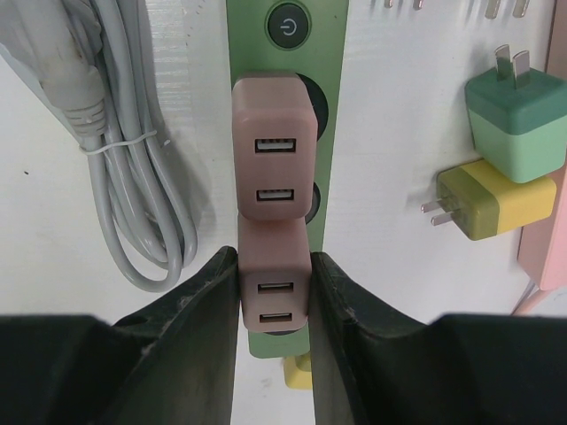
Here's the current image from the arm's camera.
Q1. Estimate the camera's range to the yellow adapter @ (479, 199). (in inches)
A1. approx. 7.1 inches

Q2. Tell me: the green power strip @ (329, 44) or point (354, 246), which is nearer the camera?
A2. the green power strip @ (329, 44)

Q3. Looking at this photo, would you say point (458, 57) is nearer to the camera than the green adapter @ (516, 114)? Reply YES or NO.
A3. NO

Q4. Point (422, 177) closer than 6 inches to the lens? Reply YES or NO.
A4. NO

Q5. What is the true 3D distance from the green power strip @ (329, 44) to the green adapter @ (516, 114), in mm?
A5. approx. 87 millimetres

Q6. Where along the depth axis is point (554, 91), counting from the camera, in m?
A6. approx. 0.144 metres

